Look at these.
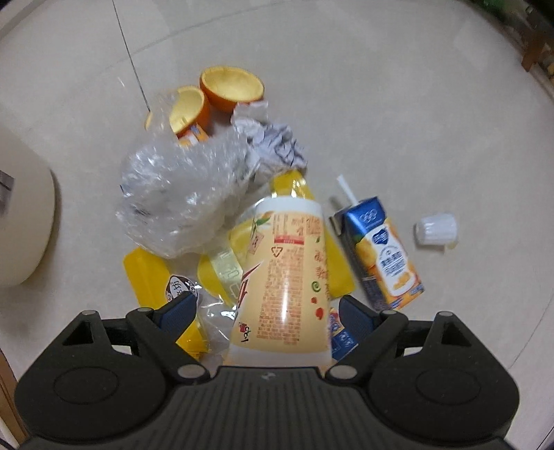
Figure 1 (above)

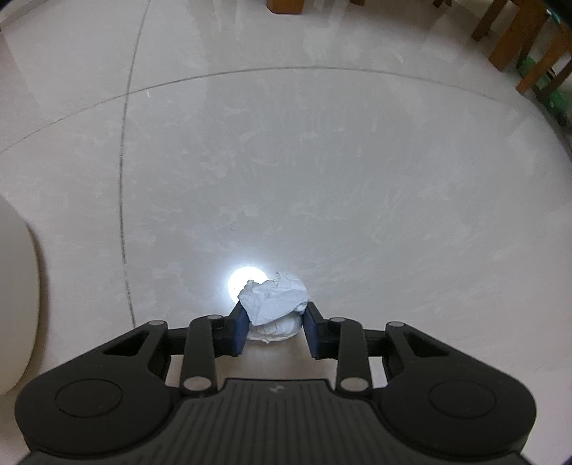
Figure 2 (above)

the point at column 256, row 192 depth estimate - 23.1 cm
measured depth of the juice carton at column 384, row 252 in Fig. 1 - 23.2 cm
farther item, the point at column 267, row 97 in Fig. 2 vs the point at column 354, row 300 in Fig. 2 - the point at column 267, row 97 in Fig. 2
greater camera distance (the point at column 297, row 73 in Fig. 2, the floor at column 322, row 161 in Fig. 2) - the point at column 297, row 73 in Fig. 2
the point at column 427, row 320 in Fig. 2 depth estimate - 21.1 cm
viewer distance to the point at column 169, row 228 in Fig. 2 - 21.2 cm
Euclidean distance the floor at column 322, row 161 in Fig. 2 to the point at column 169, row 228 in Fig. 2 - 15.4 cm
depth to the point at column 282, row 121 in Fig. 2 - 26.5 cm
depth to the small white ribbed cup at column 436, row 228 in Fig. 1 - 26.0 cm
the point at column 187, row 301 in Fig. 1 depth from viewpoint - 11.4 cm
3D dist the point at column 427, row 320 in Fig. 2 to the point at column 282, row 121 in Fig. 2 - 24.3 cm
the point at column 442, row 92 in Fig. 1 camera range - 33.5 cm
